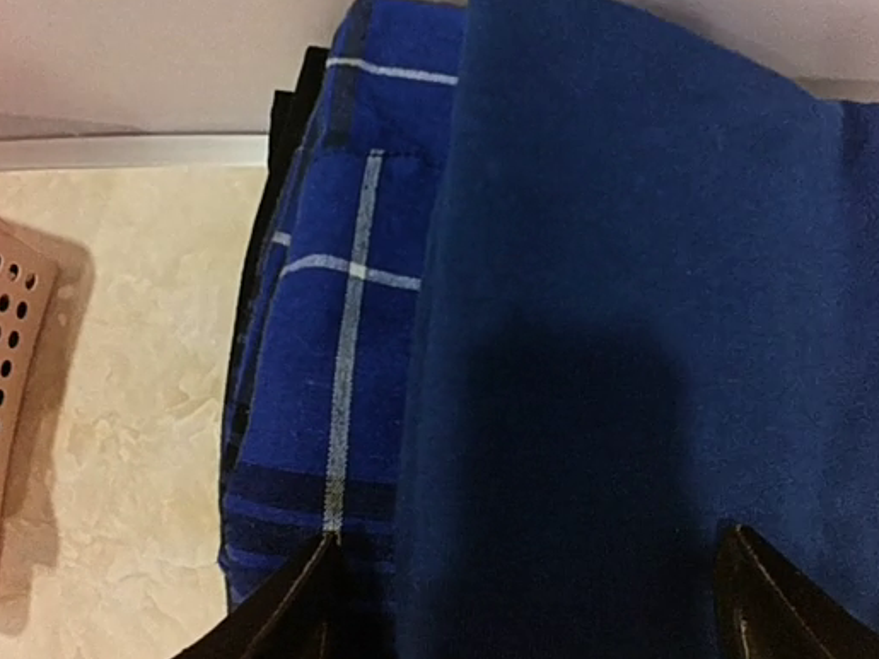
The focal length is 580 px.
| lateral correction for the pale pink perforated plastic basket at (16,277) | Left. |
| the pale pink perforated plastic basket z distance from camera | 7.8 in. |
| Vertical direction from the tool axis to the navy garment at (721,297) in wrist view | Up. |
| offset from gripper axis to the blue plaid garment at (314,400) | 1.8 in to the left, 0.5 in up. |
| the navy garment at (721,297) horizontal side vs hand | Right. |
